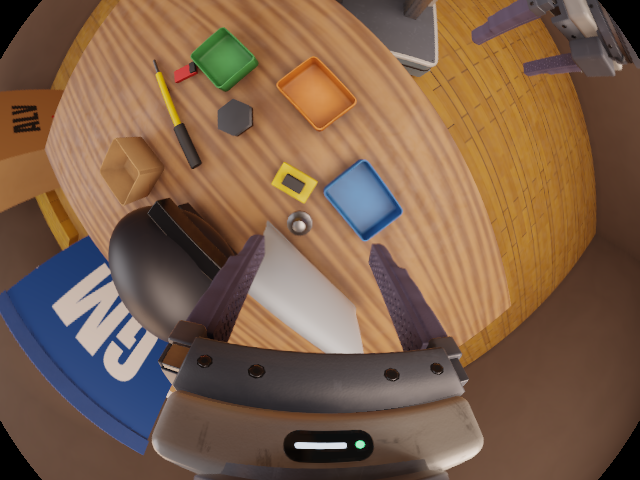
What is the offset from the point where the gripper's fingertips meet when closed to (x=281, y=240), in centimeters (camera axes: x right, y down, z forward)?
(-7.0, -0.6, 23.8)

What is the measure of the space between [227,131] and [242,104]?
5.8 centimetres

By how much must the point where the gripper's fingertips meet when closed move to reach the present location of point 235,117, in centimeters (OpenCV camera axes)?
(-15.3, -23.1, 17.3)

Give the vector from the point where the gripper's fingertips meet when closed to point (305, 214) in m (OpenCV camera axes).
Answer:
(-0.027, -0.057, 0.265)

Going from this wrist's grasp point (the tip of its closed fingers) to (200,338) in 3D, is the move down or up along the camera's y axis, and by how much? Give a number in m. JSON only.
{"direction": "down", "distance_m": 0.023}

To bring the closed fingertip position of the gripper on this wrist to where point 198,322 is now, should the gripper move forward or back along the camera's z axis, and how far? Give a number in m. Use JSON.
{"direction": "back", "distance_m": 0.094}

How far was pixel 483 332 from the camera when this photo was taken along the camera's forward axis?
1.459 m

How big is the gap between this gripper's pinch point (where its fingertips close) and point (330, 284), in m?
0.290

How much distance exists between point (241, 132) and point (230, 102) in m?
0.064

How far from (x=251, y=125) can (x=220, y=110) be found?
0.069 m

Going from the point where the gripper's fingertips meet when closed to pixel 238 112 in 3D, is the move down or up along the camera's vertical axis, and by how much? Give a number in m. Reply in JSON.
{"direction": "up", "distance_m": 0.239}

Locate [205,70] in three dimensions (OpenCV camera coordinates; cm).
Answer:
(-22.5, -33.3, 30.4)

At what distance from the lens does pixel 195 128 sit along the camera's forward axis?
36.7cm

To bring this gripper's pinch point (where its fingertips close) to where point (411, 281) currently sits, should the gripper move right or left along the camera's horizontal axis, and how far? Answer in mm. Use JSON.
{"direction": "right", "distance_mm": 54}

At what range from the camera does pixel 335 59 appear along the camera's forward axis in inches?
12.65

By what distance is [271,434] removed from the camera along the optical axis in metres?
0.033

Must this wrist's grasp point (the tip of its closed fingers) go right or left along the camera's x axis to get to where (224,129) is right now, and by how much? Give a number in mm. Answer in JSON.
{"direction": "left", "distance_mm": 176}

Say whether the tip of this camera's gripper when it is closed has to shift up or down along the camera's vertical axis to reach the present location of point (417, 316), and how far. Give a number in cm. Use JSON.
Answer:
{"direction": "down", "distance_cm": 2.8}

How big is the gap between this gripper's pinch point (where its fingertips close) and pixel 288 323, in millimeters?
155

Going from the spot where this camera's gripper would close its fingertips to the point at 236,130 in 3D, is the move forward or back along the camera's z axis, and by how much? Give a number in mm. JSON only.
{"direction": "forward", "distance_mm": 183}
